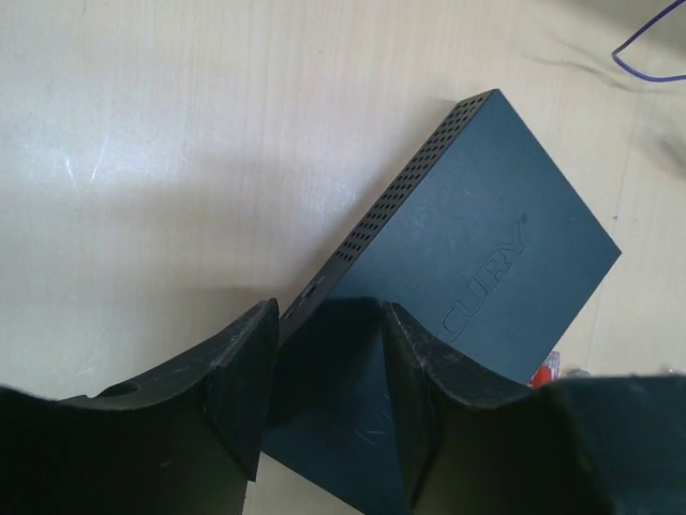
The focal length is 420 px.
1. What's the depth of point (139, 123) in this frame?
14.2cm
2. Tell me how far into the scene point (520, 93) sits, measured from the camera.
18.9cm
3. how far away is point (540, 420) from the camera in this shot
3.7cm
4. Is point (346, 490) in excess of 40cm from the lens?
no
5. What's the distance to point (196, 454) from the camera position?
7.4cm
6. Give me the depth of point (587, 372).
22.7cm
